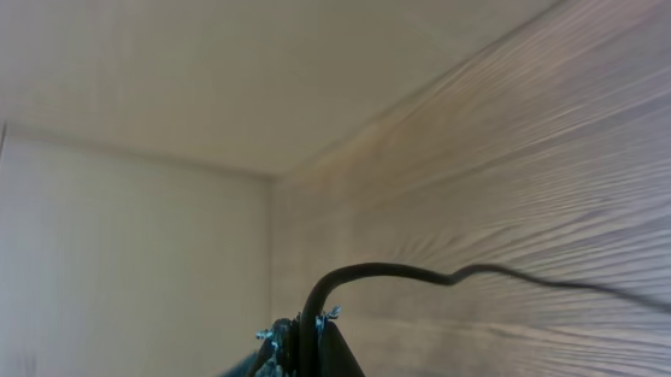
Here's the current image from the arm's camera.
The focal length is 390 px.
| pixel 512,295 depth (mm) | 486 |
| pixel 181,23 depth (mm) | 511 |
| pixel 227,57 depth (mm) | 580 |
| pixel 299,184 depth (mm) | 1007 |
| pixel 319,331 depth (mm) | 84 |
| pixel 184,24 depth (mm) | 513 |
